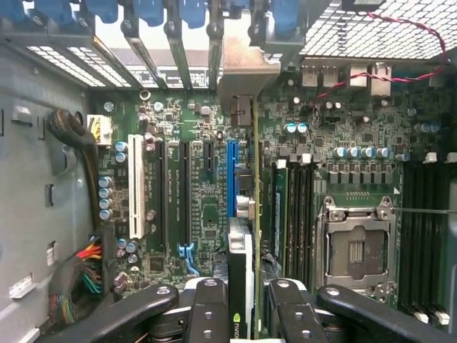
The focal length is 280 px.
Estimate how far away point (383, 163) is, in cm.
25.5
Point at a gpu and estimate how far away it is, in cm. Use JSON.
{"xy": [240, 264], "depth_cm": 12.5}
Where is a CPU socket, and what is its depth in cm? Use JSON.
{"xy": [355, 251], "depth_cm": 25.8}
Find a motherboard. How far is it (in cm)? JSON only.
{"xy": [200, 214], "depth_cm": 24.8}
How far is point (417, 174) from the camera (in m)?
0.25
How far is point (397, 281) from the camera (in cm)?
26.3
